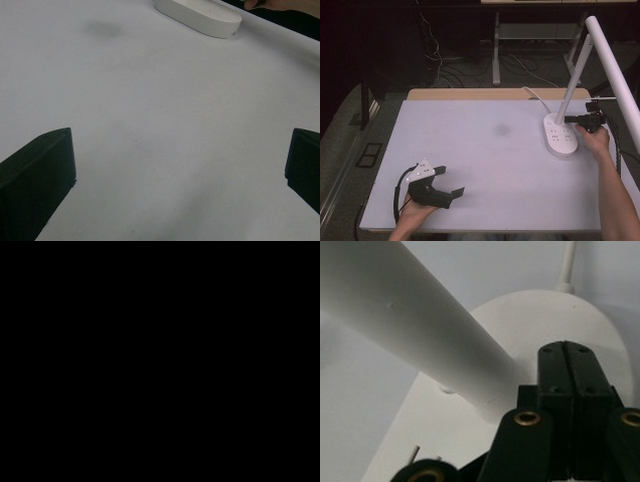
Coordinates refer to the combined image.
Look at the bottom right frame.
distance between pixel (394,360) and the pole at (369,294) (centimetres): 15.3
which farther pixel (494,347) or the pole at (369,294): pixel (494,347)
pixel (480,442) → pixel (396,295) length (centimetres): 6.7
